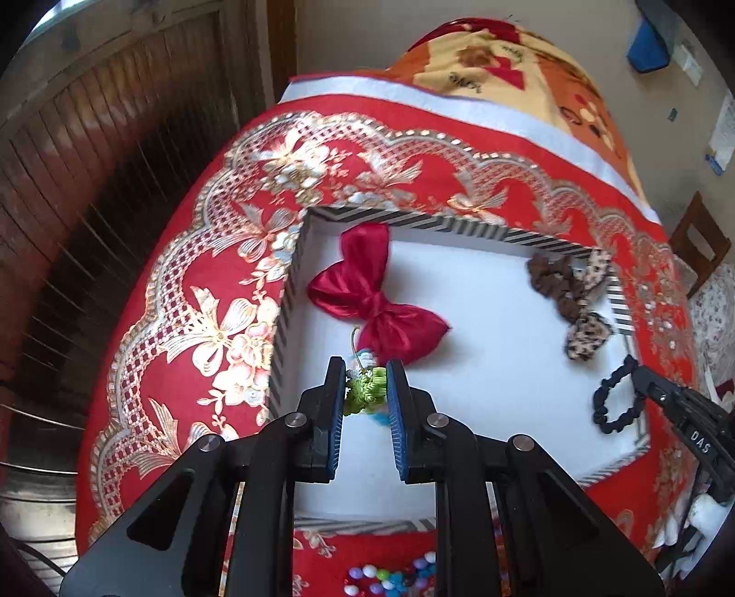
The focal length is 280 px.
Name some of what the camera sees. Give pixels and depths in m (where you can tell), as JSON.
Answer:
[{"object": "wooden slatted door", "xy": [92, 138]}, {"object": "chair", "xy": [698, 244]}, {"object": "red satin bow", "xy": [372, 299], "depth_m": 0.199}, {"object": "leopard-print scrunchie bow", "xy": [581, 303], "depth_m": 0.222}, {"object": "red cloth", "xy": [193, 294], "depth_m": 0.214}, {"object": "white tray", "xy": [487, 368], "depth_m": 0.204}]

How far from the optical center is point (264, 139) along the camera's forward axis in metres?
0.302

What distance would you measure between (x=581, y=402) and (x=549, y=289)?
4.52 inches

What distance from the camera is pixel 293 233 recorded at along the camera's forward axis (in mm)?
250

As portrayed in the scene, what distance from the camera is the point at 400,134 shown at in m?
0.296

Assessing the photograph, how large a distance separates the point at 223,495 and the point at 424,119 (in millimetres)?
390

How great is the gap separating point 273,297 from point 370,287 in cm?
8.0

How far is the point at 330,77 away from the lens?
310 mm

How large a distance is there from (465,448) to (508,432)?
0.516ft

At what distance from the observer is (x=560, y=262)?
0.748ft

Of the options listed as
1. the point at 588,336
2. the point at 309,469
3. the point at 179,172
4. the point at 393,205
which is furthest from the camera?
the point at 179,172

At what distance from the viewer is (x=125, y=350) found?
18.2 cm

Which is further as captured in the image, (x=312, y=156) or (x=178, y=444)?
(x=312, y=156)

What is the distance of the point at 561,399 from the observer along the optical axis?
0.194m

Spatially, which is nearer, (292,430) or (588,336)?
(292,430)

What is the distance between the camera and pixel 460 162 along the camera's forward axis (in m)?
0.290

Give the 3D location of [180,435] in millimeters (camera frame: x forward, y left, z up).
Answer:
(161, 136, -100)

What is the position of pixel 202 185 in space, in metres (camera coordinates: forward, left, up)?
(0.272, 0.189, 0.135)
